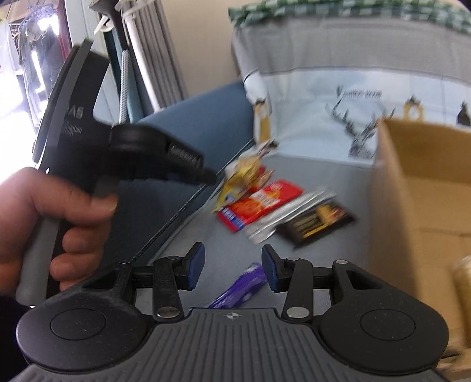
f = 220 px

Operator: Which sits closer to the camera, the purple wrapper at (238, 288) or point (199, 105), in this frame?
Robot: the purple wrapper at (238, 288)
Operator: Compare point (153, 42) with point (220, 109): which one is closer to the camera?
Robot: point (220, 109)
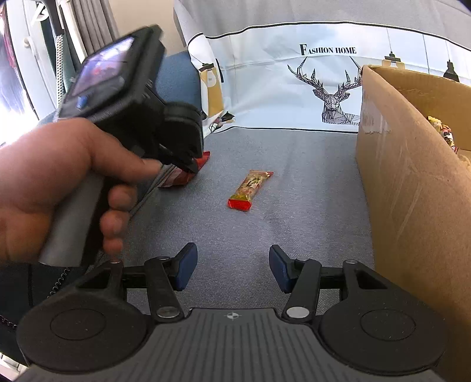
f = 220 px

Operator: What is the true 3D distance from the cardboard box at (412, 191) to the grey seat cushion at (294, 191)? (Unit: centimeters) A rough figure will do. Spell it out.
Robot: fifteen centimetres
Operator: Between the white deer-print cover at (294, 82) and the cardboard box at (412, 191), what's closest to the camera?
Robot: the cardboard box
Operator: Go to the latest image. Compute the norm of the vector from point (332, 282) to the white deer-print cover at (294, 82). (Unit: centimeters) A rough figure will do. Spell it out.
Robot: forty-five centimetres
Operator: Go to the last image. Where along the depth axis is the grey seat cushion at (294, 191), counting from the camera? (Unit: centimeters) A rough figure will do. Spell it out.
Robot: twenty-five centimetres
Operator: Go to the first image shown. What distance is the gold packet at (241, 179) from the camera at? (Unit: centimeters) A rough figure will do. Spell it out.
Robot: thirty-four centimetres
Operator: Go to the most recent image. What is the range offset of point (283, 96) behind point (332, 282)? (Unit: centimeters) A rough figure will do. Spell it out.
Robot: thirty-five centimetres
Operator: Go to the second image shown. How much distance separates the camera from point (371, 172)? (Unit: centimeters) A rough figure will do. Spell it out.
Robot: twenty centimetres
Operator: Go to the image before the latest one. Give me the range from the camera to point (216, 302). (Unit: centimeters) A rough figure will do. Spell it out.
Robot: twenty-one centimetres
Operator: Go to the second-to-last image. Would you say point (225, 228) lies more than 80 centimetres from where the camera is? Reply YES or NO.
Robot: NO
